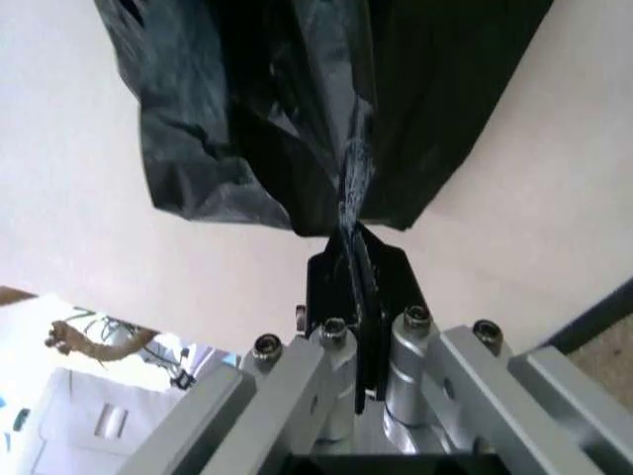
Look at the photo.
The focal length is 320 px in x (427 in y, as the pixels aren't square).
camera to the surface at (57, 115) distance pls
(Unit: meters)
0.350 meters
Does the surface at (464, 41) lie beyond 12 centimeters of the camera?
yes
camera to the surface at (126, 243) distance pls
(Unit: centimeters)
46.6 centimeters
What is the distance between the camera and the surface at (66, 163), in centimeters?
38.7 centimeters
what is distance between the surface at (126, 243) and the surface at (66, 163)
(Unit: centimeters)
11.2 centimeters
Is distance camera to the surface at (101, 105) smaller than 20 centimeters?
no
